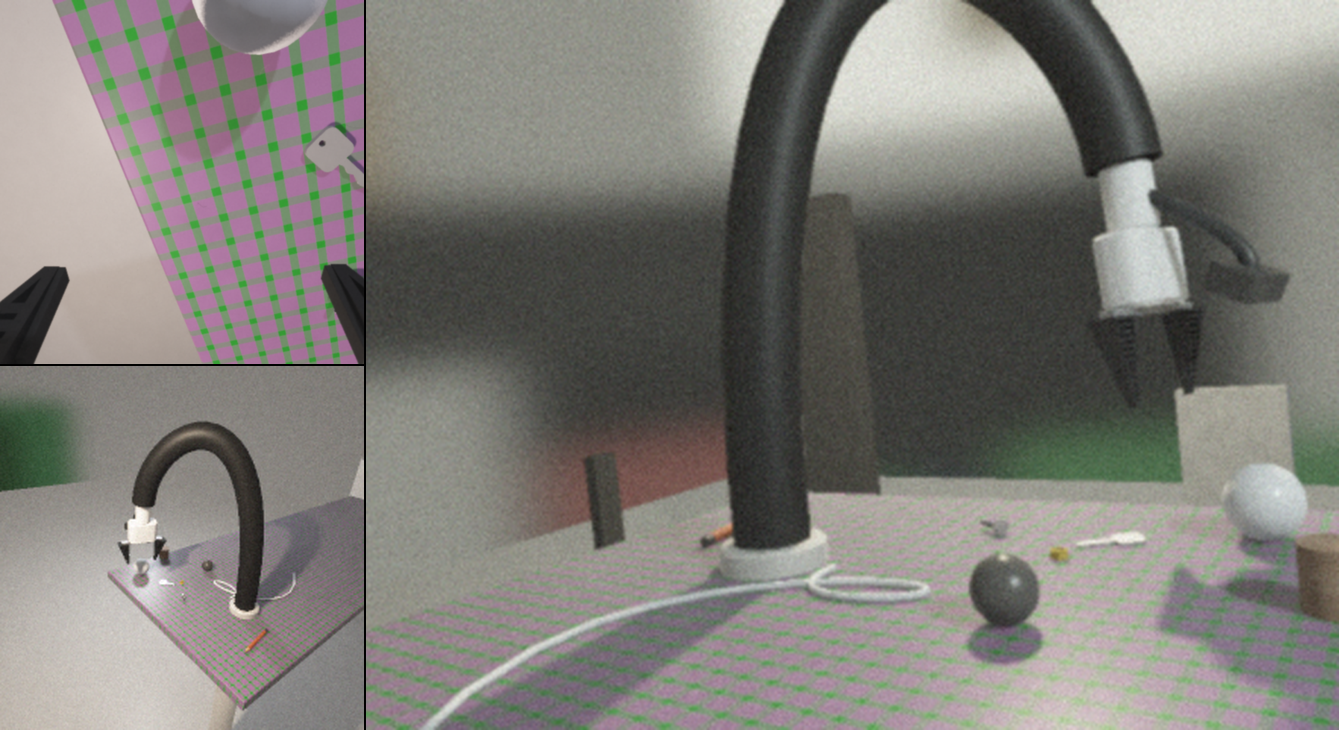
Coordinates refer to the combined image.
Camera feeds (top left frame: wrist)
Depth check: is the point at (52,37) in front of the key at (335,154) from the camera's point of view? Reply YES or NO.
NO
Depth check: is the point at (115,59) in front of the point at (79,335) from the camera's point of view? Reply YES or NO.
YES
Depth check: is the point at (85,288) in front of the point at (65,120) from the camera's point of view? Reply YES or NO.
NO
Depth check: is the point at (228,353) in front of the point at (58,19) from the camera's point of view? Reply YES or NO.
YES
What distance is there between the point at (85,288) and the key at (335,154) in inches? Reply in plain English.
distance from the point at (85,288) to the key at (335,154) is roughly 58.8 inches
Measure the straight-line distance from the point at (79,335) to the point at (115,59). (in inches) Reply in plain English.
The distance of the point at (79,335) from the point at (115,59) is about 68.3 inches.
